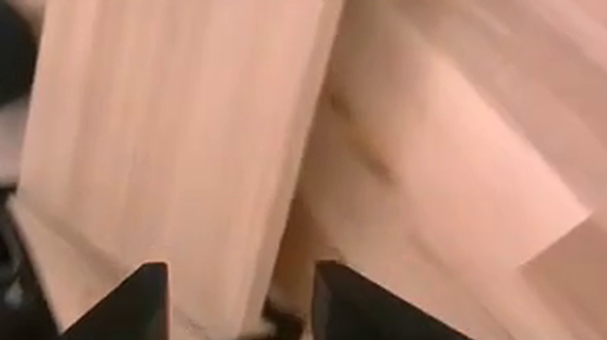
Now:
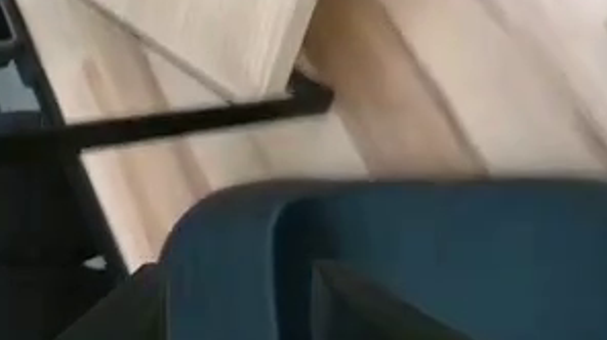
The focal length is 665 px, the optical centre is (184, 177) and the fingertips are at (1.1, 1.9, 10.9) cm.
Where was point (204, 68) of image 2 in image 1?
[187, 312]
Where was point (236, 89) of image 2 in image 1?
[215, 333]
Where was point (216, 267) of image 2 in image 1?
out of view
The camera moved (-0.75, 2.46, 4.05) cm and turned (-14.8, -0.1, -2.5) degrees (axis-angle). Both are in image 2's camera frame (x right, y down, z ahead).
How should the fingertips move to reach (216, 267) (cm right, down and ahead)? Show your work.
Same point in image 1: out of view, so can't triangulate
Depth by eye: about 28.6 cm
Right of the camera = (x - centre x) * depth / focal length = (216 - 184) * 28.6 / 665 = 1.4 cm
Down from the camera = (y - centre y) * depth / focal length = (267 - 177) * 28.6 / 665 = 3.9 cm
From the fingertips = (right, down, depth) - fingertips = (1.4, 3.9, 28.6) - (1.1, 1.9, 10.9) = (0.3, 2.0, 17.7) cm
Between the fingers? no
